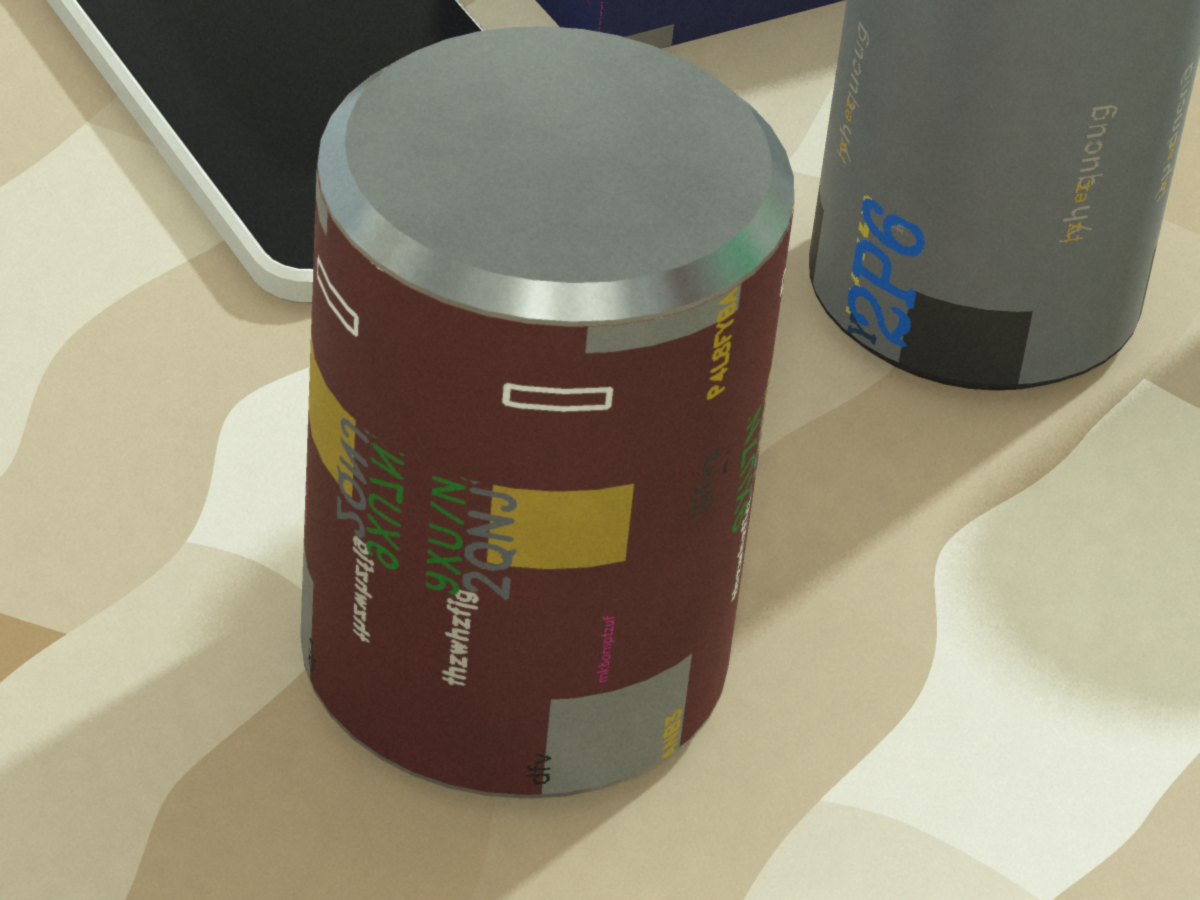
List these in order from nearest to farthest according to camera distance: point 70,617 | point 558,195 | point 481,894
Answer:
point 558,195
point 481,894
point 70,617

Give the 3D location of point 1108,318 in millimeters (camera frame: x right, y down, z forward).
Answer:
(97, -25, 694)

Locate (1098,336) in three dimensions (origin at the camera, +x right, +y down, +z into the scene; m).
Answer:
(0.095, -0.022, 0.695)

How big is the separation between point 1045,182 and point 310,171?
150mm

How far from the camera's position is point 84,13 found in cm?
75.7

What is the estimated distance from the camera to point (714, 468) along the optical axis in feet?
1.881

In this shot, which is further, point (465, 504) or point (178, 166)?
point (178, 166)

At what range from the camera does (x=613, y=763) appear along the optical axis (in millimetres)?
605

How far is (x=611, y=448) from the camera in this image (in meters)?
0.556

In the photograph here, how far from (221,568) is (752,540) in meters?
0.096

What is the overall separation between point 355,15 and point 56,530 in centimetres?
16.1

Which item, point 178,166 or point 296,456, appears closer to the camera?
point 296,456

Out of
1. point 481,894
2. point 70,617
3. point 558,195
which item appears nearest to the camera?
point 558,195

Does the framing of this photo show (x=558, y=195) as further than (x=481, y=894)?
No

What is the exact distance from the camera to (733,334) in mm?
556

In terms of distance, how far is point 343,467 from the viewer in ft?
1.895

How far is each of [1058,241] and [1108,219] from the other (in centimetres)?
1.0

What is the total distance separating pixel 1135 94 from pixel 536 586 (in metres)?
0.159

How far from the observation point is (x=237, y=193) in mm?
715

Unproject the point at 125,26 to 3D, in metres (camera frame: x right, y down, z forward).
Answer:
(-0.098, -0.087, 0.754)

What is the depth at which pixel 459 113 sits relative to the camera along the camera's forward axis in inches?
22.35

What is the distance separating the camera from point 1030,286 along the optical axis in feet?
2.227
